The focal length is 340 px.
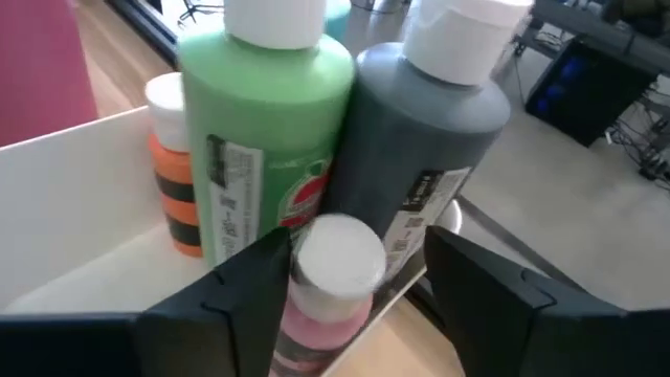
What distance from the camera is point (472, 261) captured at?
0.265 ft

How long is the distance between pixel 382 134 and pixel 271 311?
0.180ft

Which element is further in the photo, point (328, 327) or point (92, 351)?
point (328, 327)

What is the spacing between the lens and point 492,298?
72mm

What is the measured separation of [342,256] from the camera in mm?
97

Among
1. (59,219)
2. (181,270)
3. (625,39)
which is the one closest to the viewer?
(59,219)

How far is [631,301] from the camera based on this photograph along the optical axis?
132.1cm

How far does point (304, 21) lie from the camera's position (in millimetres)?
80

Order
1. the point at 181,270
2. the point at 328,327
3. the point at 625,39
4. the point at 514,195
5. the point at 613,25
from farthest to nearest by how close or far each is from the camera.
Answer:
the point at 613,25 → the point at 625,39 → the point at 514,195 → the point at 181,270 → the point at 328,327

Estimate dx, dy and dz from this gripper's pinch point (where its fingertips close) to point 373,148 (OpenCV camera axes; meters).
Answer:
(0.001, -0.029, -0.010)

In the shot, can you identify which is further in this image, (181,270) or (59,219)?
(181,270)

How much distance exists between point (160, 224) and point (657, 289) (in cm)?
190.6

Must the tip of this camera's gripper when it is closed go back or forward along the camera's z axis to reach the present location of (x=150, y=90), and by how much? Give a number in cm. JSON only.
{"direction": "forward", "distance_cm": 2.2}

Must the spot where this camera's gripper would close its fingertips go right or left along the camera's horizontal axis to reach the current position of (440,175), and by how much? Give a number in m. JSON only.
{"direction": "right", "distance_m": 0.021}

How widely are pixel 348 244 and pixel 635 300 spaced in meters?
1.765

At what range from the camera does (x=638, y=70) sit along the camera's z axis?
5.693ft

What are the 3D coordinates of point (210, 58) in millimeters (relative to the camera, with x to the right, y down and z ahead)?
(-30, -32, 85)

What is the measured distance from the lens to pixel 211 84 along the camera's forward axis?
8.3 cm

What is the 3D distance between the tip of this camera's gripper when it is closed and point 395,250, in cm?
2.4

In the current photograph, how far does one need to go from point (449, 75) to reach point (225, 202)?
0.252 ft

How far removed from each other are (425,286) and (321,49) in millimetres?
152

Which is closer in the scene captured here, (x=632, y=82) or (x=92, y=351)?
(x=92, y=351)

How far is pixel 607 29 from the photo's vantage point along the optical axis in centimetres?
183.1

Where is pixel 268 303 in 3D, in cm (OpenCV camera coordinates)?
(-1.5, 2.7, 7.8)

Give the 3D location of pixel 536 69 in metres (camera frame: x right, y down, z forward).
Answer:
(1.585, -0.901, 2.629)

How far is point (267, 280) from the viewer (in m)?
0.076

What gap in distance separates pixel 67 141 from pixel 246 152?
0.097m
